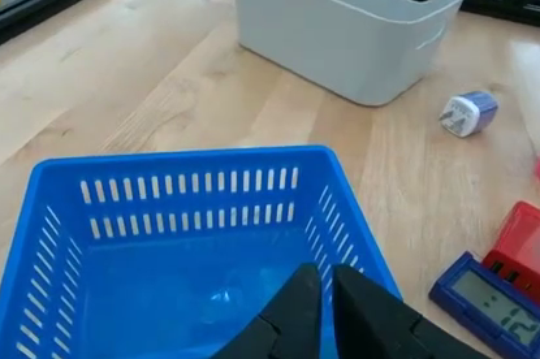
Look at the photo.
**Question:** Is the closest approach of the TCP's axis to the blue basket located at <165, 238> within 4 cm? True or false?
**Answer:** False.

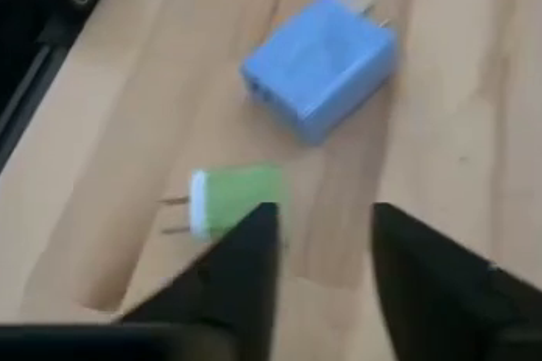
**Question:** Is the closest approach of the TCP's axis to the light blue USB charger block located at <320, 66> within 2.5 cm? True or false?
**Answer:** True.

